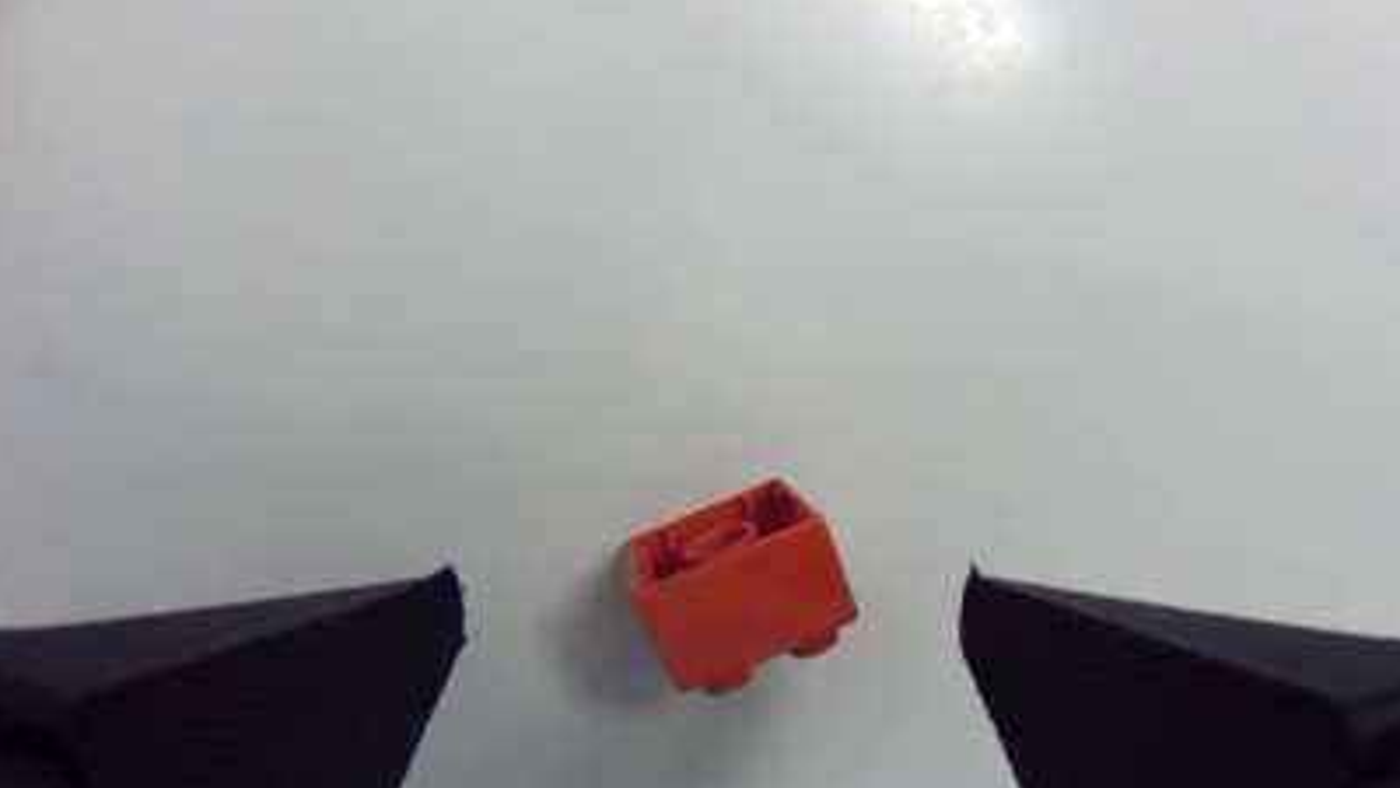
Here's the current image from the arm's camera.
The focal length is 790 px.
The camera sees the single red duplo brick at a depth of 5 inches.
